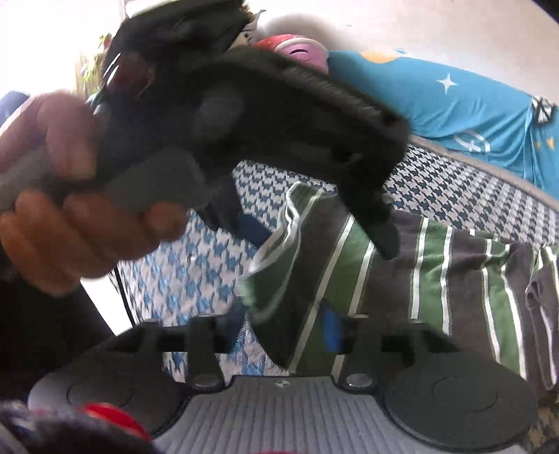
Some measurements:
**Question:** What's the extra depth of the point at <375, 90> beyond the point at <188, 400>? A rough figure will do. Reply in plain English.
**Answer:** The depth gap between the point at <188, 400> and the farther point at <375, 90> is 17 inches.

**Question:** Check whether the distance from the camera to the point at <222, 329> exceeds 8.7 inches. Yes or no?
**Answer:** No.

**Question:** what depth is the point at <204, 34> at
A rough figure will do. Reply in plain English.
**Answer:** Relative to the camera, the point at <204, 34> sits at a depth of 3 inches.

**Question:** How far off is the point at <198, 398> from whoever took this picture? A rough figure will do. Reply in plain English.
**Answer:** The range from the camera to the point at <198, 398> is 2 inches.

